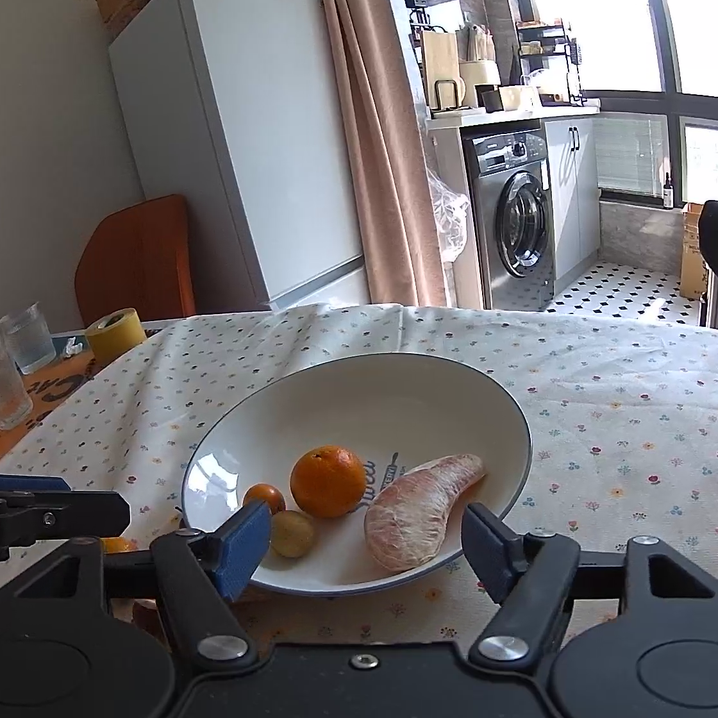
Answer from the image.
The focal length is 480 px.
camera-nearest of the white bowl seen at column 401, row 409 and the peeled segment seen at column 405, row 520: the peeled segment
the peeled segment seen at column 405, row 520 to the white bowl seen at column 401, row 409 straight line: 5 inches
